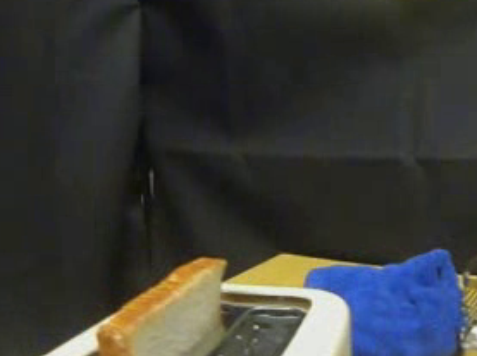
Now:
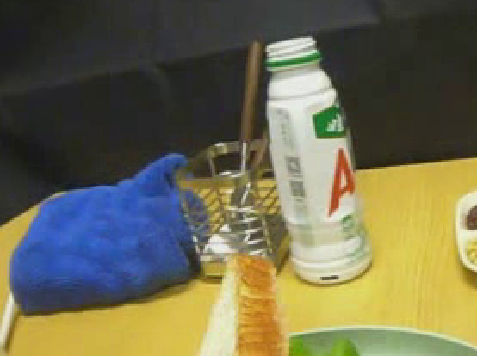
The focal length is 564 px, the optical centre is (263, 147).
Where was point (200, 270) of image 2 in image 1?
[461, 355]
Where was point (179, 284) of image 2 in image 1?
out of view
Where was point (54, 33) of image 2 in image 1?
[315, 105]
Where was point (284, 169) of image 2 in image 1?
out of view
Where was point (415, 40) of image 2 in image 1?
out of view
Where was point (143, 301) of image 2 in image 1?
out of view
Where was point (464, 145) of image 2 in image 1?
out of view
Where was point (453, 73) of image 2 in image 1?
out of view
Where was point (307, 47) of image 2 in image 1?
out of view
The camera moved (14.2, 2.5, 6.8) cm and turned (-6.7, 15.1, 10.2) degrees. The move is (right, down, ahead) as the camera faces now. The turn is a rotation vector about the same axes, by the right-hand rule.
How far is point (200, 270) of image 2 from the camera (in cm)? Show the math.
Same point in image 1: (461, 355)
Lens distortion: too large to triangulate
Depth by eye: about 48.5 cm
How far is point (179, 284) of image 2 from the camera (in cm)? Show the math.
Same point in image 1: out of view, so can't triangulate
Depth by eye: about 47.3 cm
